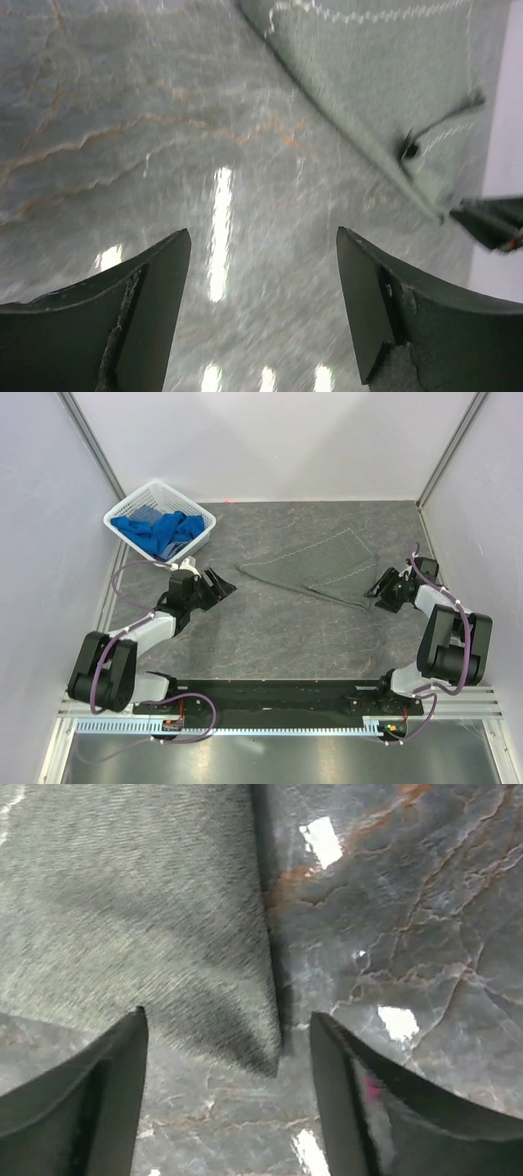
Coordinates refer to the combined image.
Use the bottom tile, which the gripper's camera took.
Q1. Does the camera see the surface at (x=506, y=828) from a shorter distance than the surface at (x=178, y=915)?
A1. Yes

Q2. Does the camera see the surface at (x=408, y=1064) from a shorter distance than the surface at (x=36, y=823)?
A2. Yes

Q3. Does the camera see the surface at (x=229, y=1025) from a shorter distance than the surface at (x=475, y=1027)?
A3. No

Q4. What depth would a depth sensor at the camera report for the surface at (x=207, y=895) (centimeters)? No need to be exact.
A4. The surface at (x=207, y=895) lies at roughly 15 cm from the camera.

